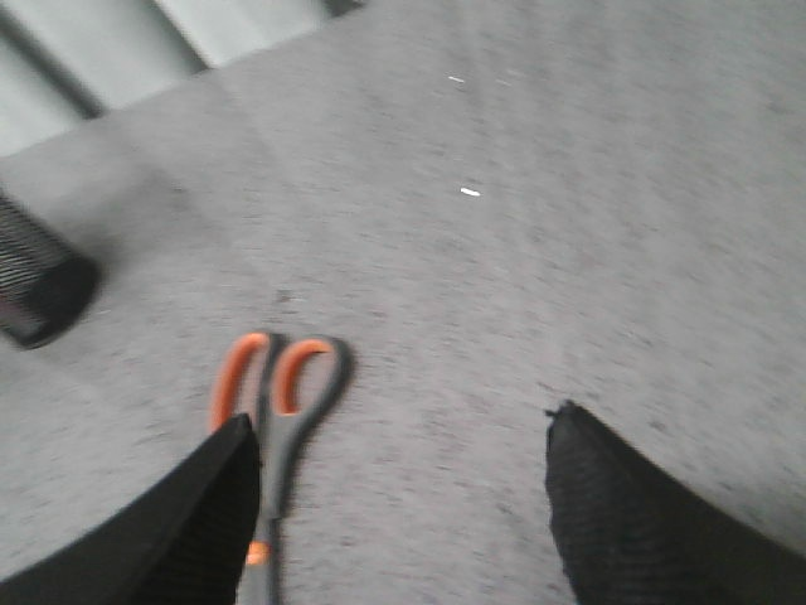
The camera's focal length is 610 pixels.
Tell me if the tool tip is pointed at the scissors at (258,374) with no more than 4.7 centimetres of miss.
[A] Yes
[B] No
[B]
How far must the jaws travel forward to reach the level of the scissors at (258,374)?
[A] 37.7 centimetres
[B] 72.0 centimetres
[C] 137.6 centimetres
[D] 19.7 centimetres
[D]
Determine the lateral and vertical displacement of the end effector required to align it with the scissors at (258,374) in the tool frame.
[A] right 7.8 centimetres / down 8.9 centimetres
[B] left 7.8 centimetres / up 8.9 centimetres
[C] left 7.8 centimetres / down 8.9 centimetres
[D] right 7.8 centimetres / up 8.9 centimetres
[C]
